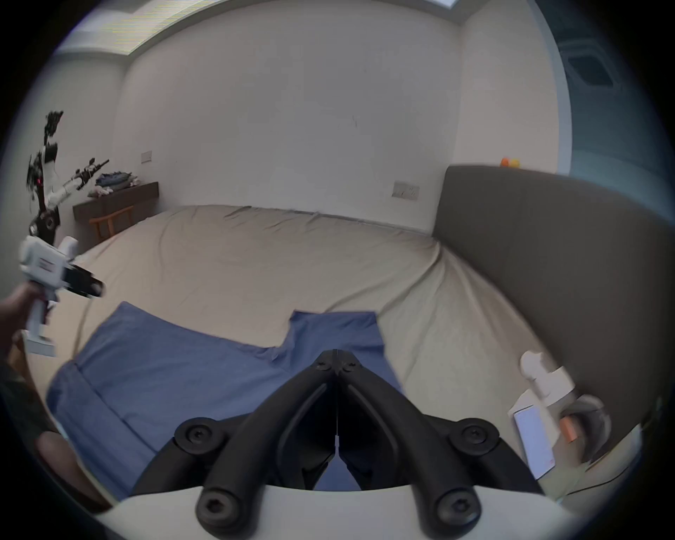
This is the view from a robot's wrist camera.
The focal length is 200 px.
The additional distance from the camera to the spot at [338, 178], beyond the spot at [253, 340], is 33.1 inches.
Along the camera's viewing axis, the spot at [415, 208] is 49.0 inches out.
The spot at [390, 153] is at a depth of 43.0 inches.
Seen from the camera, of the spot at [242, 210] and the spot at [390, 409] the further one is the spot at [242, 210].
